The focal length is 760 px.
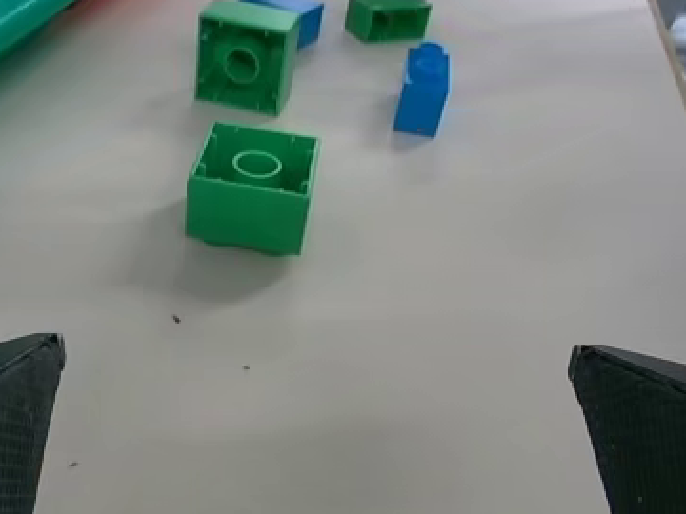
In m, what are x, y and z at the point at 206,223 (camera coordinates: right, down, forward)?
(-0.035, -0.008, 0.191)

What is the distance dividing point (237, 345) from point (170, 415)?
0.026 meters

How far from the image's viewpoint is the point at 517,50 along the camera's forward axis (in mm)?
336

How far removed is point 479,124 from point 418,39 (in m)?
0.072

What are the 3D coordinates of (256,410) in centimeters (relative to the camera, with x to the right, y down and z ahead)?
(-1.8, 3.2, 15.6)

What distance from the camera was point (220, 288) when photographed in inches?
7.30

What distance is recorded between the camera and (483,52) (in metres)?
0.330

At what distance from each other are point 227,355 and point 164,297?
2.4cm

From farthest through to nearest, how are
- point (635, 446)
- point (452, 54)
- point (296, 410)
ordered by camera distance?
point (452, 54)
point (296, 410)
point (635, 446)

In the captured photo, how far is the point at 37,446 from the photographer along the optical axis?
0.291 ft

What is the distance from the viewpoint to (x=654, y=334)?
0.647 ft

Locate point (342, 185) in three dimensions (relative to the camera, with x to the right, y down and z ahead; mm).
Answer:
(-1, -21, 231)

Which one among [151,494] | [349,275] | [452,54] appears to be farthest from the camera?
[452,54]

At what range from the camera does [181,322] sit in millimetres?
173

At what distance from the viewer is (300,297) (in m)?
0.187

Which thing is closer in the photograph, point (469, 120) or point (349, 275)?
point (349, 275)

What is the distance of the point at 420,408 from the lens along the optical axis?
0.535ft

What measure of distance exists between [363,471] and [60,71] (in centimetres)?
18.8

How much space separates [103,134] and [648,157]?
18.6 centimetres

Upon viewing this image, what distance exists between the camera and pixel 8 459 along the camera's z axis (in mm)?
77

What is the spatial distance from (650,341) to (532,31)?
202 mm

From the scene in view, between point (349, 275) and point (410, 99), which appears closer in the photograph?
point (349, 275)

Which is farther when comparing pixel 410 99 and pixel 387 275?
pixel 410 99
